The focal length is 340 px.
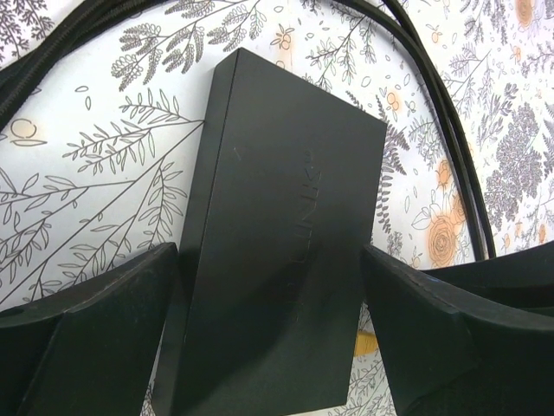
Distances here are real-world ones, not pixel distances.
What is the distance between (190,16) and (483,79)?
0.922ft

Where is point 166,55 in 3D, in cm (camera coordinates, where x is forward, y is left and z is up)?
(15.0, 4.6, 6.9)

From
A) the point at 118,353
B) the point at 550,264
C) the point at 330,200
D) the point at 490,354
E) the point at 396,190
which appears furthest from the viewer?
the point at 396,190

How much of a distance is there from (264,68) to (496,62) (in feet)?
0.95

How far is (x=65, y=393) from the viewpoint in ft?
0.24

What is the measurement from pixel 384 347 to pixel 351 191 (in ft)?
0.28

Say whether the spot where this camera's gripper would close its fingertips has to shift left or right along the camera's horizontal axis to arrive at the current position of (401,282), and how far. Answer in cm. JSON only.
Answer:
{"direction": "right", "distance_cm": 4.1}

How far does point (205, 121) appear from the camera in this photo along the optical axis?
0.519ft

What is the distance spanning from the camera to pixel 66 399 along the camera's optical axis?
2.89 inches

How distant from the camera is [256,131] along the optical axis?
147mm

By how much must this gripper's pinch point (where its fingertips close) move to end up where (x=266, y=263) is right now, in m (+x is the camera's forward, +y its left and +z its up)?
(0.002, 0.000, -0.005)

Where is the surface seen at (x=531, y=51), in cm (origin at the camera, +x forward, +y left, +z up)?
(36.6, -28.4, 17.4)

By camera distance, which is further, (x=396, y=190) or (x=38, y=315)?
(x=396, y=190)

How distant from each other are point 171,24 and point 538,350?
0.17m

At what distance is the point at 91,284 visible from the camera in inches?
3.74

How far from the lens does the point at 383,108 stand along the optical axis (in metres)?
0.23

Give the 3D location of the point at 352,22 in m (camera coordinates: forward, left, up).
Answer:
(0.214, -0.052, 0.120)

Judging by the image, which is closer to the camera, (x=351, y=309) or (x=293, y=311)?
(x=293, y=311)

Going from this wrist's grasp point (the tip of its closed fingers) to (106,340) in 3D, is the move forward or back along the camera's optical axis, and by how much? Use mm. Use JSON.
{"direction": "back", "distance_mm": 61}

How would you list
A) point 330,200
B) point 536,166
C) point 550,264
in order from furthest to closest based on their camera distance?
point 536,166 > point 330,200 > point 550,264

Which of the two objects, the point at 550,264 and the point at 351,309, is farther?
the point at 351,309

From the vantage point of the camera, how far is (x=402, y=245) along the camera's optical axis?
0.807ft

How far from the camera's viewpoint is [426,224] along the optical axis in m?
0.26

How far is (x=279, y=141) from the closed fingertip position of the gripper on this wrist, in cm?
5.0

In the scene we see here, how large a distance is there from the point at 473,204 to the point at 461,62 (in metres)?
0.12

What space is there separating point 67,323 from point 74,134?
8.7 centimetres

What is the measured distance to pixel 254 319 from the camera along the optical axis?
0.487 feet
